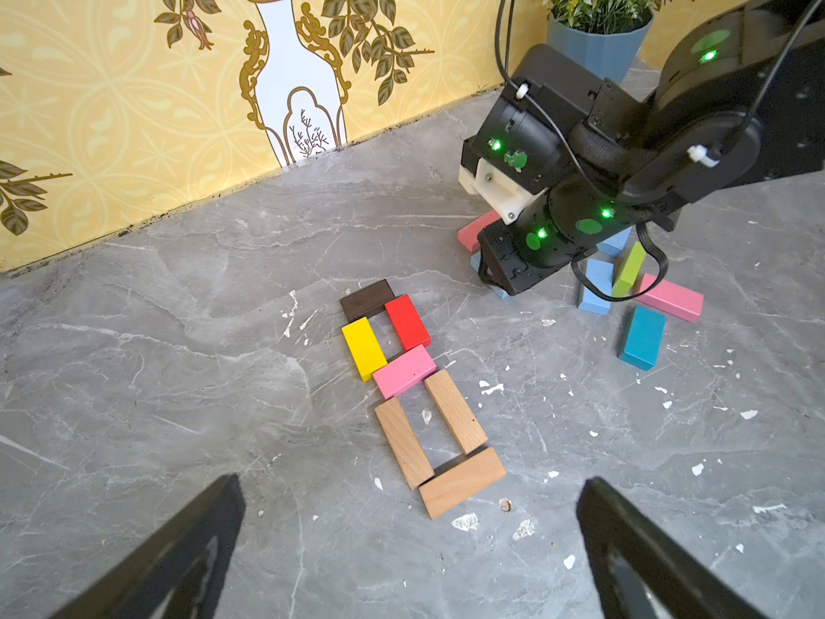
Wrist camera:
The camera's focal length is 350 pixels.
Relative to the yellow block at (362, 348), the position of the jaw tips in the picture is lower.
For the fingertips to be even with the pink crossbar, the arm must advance 22 centimetres.
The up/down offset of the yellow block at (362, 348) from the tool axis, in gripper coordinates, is 12 centimetres down.
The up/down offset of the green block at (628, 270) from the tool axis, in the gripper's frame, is 6 centimetres down.
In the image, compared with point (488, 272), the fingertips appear lower.
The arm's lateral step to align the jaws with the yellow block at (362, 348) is 4 centimetres to the left.
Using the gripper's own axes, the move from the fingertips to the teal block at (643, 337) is 24 centimetres to the right, 10 centimetres down and 23 centimetres forward.
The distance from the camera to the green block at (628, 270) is 38 centimetres.
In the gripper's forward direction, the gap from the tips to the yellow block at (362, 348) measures 24 centimetres.
